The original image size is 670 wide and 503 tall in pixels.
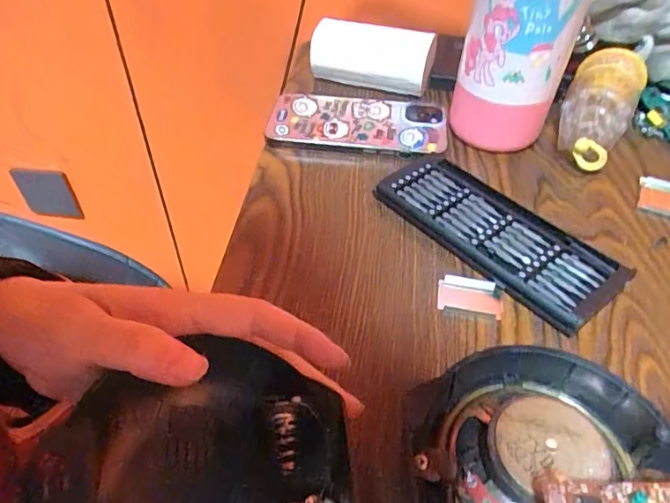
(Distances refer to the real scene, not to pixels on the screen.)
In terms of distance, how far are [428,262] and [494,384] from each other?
0.102m

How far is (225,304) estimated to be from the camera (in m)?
0.198

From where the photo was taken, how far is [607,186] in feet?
1.141

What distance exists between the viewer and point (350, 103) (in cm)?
41.2

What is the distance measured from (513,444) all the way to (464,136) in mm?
263

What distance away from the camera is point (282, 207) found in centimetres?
36.9

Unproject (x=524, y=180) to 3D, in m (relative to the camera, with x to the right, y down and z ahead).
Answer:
(0.138, -0.052, 0.367)

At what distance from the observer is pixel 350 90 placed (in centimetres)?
45.7

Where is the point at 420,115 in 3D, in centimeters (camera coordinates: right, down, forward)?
(6.8, -10.9, 39.9)

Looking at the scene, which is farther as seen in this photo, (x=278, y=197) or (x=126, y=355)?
(x=278, y=197)

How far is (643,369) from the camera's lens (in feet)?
0.871

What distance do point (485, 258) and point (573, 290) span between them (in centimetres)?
5.0

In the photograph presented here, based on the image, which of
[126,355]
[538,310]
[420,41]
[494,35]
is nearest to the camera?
[126,355]

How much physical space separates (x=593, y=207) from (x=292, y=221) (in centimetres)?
20.6

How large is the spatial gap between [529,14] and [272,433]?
0.859ft

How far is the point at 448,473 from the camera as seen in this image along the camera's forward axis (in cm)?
19.2

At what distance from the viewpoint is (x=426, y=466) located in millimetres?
193

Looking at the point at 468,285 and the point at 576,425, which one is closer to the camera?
the point at 576,425

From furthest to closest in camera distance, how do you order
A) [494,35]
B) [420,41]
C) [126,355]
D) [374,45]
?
1. [374,45]
2. [420,41]
3. [494,35]
4. [126,355]

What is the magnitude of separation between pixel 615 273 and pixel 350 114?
0.227 m

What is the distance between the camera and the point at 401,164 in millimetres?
362

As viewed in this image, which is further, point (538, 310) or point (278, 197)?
point (278, 197)

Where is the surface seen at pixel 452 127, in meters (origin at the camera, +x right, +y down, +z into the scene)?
(0.091, -0.097, 0.390)
